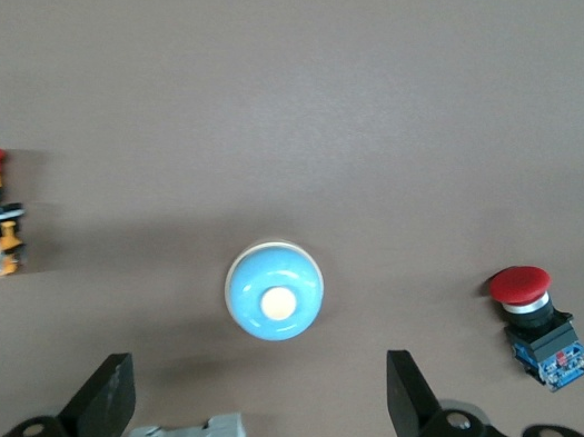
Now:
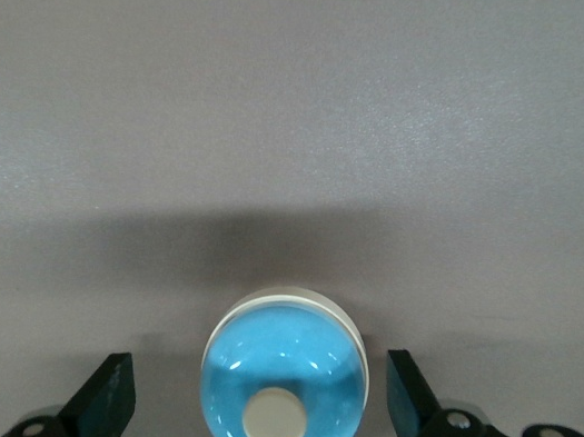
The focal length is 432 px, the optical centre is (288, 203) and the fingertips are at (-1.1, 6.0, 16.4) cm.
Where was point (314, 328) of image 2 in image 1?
[293, 258]
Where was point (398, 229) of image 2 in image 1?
[336, 202]
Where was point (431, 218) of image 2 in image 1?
[353, 195]
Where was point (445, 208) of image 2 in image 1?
[360, 189]
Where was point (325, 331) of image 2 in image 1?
[299, 259]
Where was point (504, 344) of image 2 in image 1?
[395, 263]
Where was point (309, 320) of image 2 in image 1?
[290, 254]
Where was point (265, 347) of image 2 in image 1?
[267, 271]
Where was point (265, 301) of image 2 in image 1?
[261, 248]
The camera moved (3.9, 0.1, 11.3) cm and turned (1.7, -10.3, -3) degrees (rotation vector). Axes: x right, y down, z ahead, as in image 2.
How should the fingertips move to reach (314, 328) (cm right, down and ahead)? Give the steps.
Match in image 1: (293, 258)
Lens distortion: small
Corrected for the turn = (293, 258) rotated by (-1.7, 10.3, 3) degrees = (369, 274)
Parallax in x = 369 - 314 = 55 px
Pixels from centre = 369 - 288 = 81 px
Depth = (focal length · move right - pixels from centre · move ahead) / parallax = (432 · 3.9 - 81 · 11.3) / 55 = (1684.8 - 915.3) / 55 = 769.5 / 55 = 14.0 cm
Right of the camera = (x - centre x) · depth / focal length = (314 - 288) · 14.0 / 432 = 0.8 cm
Down from the camera = (y - centre y) · depth / focal length = (328 - 203) · 14.0 / 432 = 4.1 cm
From the fingertips = (right, down, depth) - fingertips = (0.8, 4.1, 14.0) - (-1.1, 6.0, 16.4) = (1.9, -1.9, -2.4) cm
Between the fingers? no
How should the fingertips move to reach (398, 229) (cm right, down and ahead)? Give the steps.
Match in image 1: (336, 202)
Lens distortion: small, but there's too little parallax to triangulate reliably
Estimated depth ≈ 16.7 cm
Right of the camera = (x - centre x) · depth / focal length = (398 - 288) · 16.7 / 432 = 4.3 cm
Down from the camera = (y - centre y) · depth / focal length = (229 - 203) · 16.7 / 432 = 1.0 cm
From the fingertips = (right, down, depth) - fingertips = (4.3, 1.0, 16.7) - (-1.1, 6.0, 16.4) = (5.4, -5.0, 0.3) cm
Between the fingers? no
